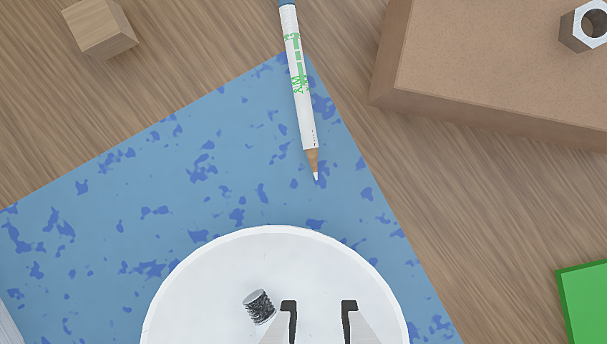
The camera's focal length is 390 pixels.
Please verify whether the lens is less than 20 cm from the box at (493,69). Write 1 for yes and 0 for no. -> 1
Let me know the depth of the spot at (53,266). -> Around 23.1 cm.
Depth reading at the spot at (375,108)? -> Depth: 22.5 cm.
How far away does the bowl at (283,274) sit from the point where this was shot? -> Approximately 22.7 cm.
